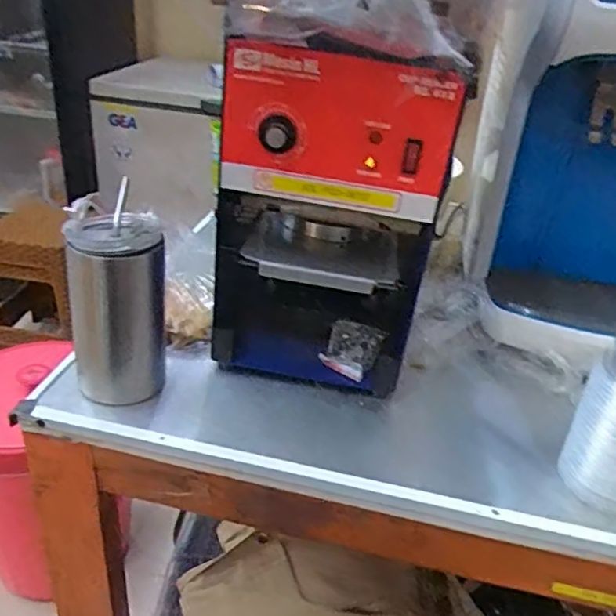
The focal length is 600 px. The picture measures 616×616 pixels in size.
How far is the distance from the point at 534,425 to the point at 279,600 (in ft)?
1.267

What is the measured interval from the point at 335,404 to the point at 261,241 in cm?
20.6

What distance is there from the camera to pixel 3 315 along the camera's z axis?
2.359 metres

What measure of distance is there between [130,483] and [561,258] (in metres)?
0.558

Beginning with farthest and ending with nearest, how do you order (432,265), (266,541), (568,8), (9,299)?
(9,299) > (432,265) > (266,541) > (568,8)

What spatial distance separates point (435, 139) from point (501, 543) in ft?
1.167

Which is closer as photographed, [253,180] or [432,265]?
[253,180]

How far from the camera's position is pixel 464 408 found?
2.142ft

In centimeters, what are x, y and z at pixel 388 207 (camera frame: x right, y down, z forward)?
(7.2, -9.0, 53.3)

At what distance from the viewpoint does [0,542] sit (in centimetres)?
127.6

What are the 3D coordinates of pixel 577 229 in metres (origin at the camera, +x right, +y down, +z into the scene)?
(0.317, -0.092, 0.700)

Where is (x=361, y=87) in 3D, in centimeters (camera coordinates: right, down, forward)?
(4.3, -17.6, 47.6)

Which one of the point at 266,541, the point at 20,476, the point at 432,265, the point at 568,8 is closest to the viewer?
the point at 568,8

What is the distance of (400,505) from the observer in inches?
20.88

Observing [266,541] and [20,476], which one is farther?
[20,476]

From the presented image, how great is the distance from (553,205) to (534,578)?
0.394 meters

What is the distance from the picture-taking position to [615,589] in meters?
0.517

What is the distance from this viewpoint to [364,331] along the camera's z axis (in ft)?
2.134

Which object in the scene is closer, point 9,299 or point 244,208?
point 244,208

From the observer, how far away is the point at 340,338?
652 mm

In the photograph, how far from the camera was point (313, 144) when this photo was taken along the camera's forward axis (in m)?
0.532

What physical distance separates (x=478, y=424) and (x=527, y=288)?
8.33 inches

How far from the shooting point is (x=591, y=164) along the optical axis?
641 millimetres
